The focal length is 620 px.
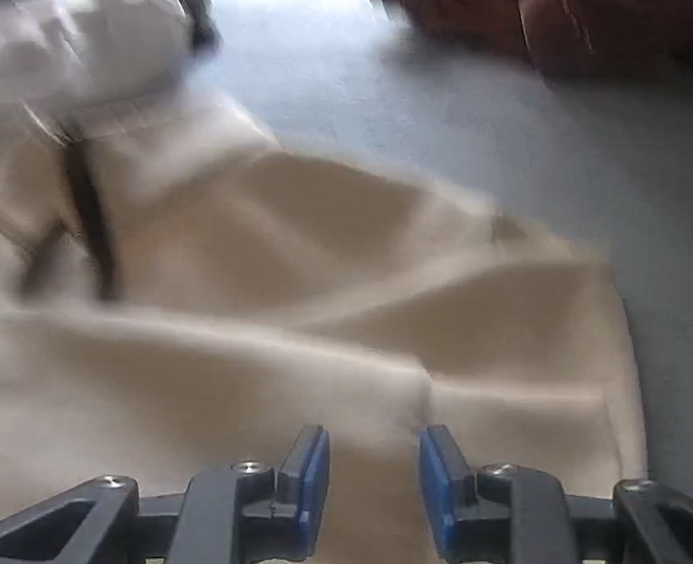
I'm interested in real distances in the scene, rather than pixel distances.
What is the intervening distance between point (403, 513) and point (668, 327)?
0.157m

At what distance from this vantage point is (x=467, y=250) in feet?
0.807

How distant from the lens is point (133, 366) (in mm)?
208

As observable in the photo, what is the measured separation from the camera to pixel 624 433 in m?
0.186

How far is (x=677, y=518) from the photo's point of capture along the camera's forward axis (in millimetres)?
72

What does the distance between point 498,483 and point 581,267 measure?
0.552 ft

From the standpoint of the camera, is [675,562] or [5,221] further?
[5,221]

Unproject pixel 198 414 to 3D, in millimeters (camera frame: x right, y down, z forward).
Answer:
(-49, 43, 196)

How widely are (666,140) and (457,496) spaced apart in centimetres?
37.8

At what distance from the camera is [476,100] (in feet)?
1.391

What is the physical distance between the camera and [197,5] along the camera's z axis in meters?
0.561

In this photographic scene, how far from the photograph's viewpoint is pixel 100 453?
7.66 inches

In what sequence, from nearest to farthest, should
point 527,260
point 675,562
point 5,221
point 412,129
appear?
1. point 675,562
2. point 527,260
3. point 5,221
4. point 412,129

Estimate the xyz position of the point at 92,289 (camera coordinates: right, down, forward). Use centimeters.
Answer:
(-11.9, 0.3, 27.5)

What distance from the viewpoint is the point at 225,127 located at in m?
0.299

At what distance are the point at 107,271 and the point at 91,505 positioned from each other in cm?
21.1

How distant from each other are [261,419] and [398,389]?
44 millimetres

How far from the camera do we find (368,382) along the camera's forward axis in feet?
0.619

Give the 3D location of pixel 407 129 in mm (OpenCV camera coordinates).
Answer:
(39, -98, 389)

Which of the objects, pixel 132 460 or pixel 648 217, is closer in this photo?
pixel 132 460

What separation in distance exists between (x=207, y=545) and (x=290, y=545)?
20mm

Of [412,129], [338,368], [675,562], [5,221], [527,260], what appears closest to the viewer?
[675,562]
